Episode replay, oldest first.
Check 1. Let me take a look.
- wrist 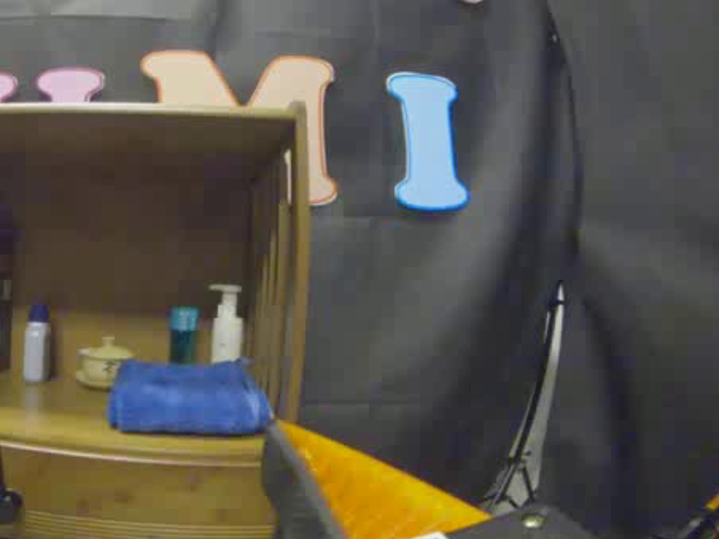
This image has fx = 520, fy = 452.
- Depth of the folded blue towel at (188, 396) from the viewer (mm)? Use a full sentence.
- The distance between the lens and the folded blue towel at (188, 396) is 519 millimetres.
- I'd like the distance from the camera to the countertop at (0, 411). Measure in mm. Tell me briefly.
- The depth of the countertop at (0, 411) is 475 millimetres.
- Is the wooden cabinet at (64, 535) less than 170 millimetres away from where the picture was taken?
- no
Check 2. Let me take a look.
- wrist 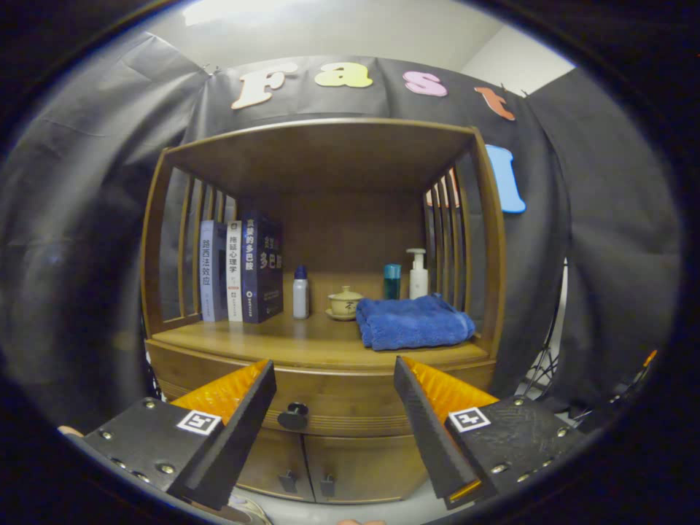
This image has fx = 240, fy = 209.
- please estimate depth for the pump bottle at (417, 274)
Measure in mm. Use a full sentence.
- From where the picture was taken, the pump bottle at (417, 274) is about 544 millimetres away.
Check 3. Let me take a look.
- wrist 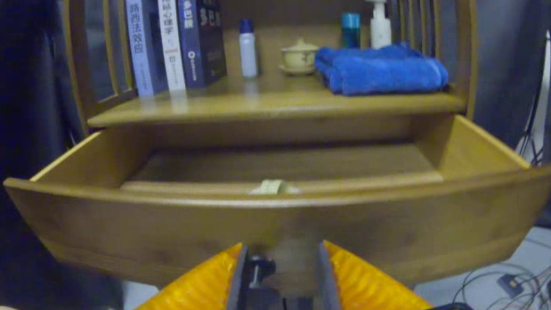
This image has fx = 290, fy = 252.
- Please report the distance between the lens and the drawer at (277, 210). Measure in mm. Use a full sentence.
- Seen from the camera, the drawer at (277, 210) lies at a depth of 166 millimetres.
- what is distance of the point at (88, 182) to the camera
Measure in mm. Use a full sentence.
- The point at (88, 182) lies at roughly 336 millimetres from the camera.
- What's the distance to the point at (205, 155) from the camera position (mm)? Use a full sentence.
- The range from the camera to the point at (205, 155) is 499 millimetres.
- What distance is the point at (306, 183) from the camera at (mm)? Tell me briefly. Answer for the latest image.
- The point at (306, 183) is at a depth of 393 millimetres.
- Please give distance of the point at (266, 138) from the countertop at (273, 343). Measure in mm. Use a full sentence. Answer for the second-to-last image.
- A string stretched from the point at (266, 138) to the countertop at (273, 343) would measure 391 millimetres.
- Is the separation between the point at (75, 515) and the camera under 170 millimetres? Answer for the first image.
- no
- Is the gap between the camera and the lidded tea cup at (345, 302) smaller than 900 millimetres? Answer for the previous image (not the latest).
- yes
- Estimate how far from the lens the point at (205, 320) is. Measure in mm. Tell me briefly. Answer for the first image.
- The scene depth at the point at (205, 320) is 803 millimetres.
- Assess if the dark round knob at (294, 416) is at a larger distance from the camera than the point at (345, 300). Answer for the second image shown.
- no
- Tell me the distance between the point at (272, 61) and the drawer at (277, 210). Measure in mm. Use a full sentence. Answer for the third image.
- The Euclidean distance from the point at (272, 61) to the drawer at (277, 210) measures 562 millimetres.
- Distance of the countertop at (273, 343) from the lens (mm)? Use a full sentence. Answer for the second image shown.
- By my estimate, the countertop at (273, 343) is 350 millimetres from the camera.
